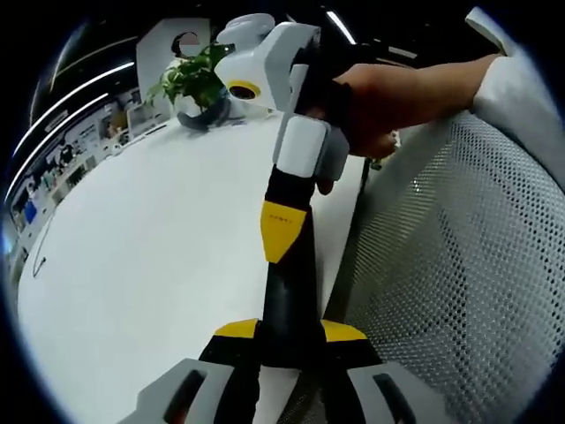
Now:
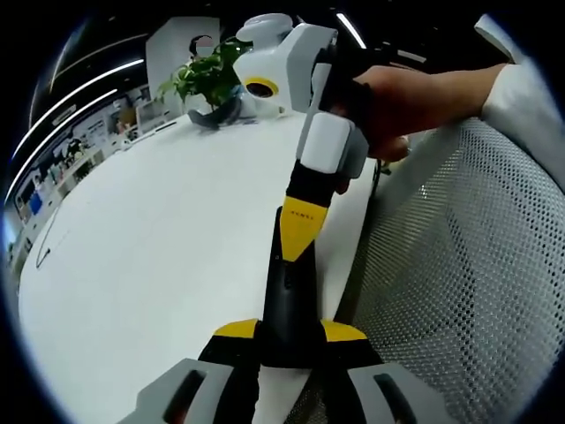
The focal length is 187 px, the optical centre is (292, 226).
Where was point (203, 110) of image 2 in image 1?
[192, 113]
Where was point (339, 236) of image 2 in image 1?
[327, 235]
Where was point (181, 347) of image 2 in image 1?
[179, 347]
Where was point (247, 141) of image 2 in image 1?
[236, 143]
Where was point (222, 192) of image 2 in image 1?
[212, 195]
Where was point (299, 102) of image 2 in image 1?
[281, 103]
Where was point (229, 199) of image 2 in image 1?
[219, 202]
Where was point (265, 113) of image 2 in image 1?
[253, 113]
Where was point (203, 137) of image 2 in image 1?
[193, 139]
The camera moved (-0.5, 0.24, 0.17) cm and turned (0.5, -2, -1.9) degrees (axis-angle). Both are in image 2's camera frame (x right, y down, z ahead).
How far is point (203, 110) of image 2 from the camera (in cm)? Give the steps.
Match in image 1: (192, 113)
Lens distortion: too large to triangulate
Depth by eye: about 48.8 cm
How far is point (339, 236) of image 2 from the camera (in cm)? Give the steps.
Match in image 1: (327, 235)
Lens distortion: small
With the camera's turn undone = (327, 235) rotated by (-0.5, 2, 1.9) degrees = (333, 238)
Disparity in x = 333 - 339 = -6 px, too small to triangulate
Depth by eye: about 17.8 cm
